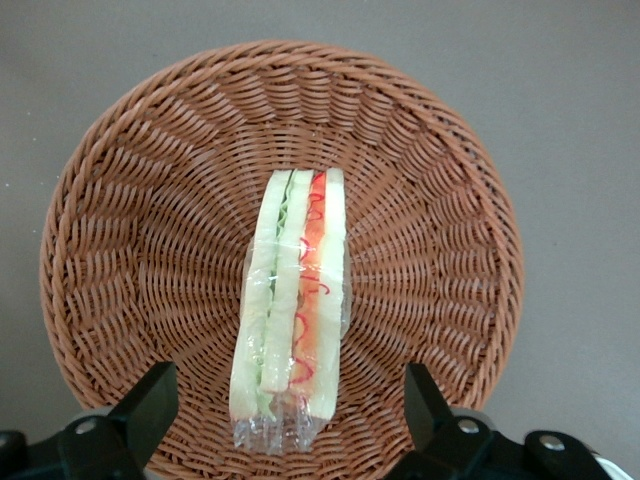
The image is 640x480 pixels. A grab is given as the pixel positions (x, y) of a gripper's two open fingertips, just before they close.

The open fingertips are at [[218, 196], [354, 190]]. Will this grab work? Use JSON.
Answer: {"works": false, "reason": "off_balance"}

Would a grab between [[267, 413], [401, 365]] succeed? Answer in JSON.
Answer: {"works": false, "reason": "finger_hits_object"}

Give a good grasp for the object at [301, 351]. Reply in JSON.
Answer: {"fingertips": [[205, 320], [374, 355]]}

